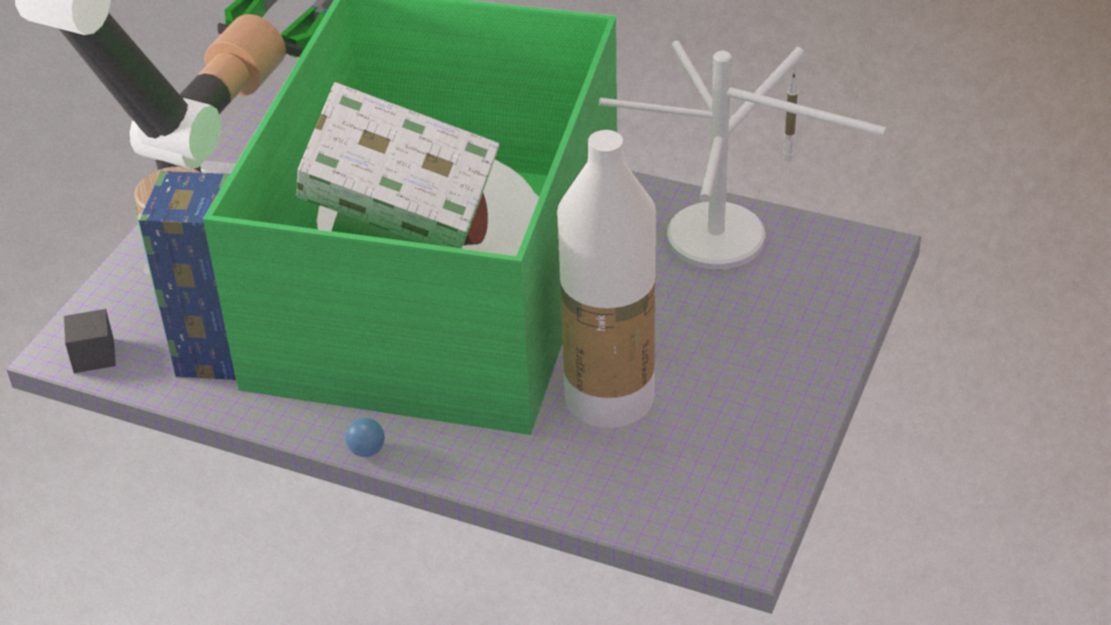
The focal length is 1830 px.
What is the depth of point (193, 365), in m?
1.821
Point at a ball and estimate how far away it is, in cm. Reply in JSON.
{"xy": [364, 437], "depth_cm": 172.0}
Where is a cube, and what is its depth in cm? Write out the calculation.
Location: (89, 340)
Edges: (84, 313), (94, 369)
Apparent size = √((94 - 84)² + (369 - 313)²) = 57 px
True size ≈ 5.8 cm
Distance from the camera = focal length · true size / apparent size = 1830 · 5.8 / 57 = 186.2 cm
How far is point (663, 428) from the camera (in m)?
1.761
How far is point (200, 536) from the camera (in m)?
2.533
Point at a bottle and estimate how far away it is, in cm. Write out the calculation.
Location: (608, 289)
Edges: (560, 279), (654, 279)
Apparent size = 654 - 560 = 94 px
True size ≈ 8.6 cm
Distance from the camera = focal length · true size / apparent size = 1830 · 8.6 / 94 = 167.4 cm
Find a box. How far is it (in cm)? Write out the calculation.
Location: (395, 168)
Edges: (311, 138), (479, 200)
Apparent size = √((479 - 311)² + (200 - 138)²) = 179 px
True size ≈ 16.3 cm
Distance from the camera = focal length · true size / apparent size = 1830 · 16.3 / 179 = 166.6 cm
